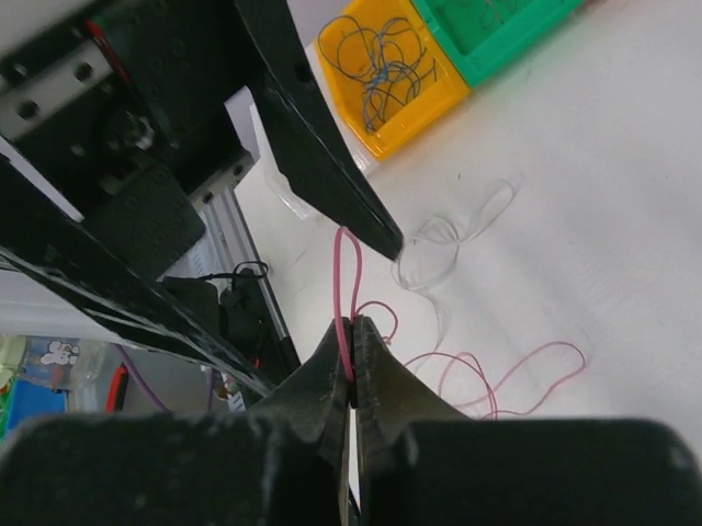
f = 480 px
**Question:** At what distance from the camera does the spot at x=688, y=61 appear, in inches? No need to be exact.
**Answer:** 14

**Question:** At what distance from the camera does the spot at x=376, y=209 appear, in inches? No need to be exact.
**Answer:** 8

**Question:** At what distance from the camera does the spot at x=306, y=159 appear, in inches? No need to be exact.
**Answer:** 8

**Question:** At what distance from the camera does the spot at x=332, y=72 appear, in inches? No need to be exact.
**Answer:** 21

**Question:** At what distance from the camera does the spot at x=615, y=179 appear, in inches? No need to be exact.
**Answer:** 15

